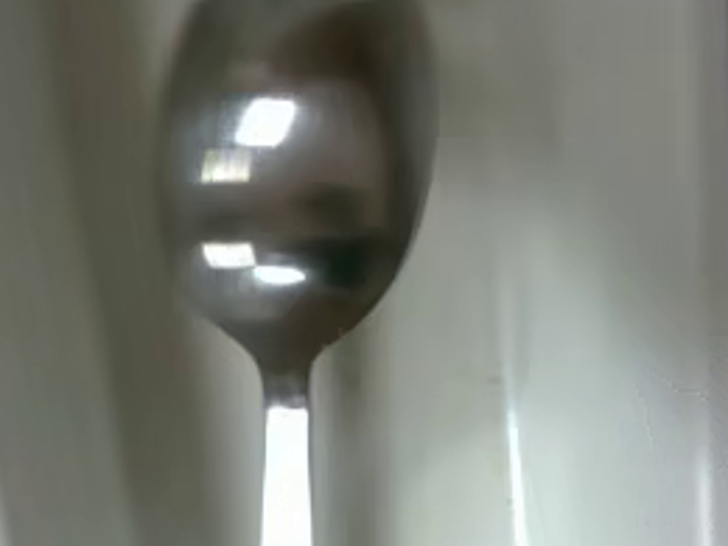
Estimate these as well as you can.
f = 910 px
estimated depth of the surface at (186, 348) = 16.6 cm
the surface at (1, 530) depth (from camera) = 16.2 cm
3D distance between the surface at (144, 365) and the surface at (1, 530) = 4.2 cm
the surface at (721, 340) distance from viewpoint = 15.4 cm
camera depth of the surface at (85, 469) = 16.3 cm
3D distance between the surface at (721, 340) and the surface at (460, 393) = 4.8 cm
3D dist the surface at (483, 275) to the surface at (85, 469) = 8.3 cm
depth at the surface at (144, 365) = 16.4 cm
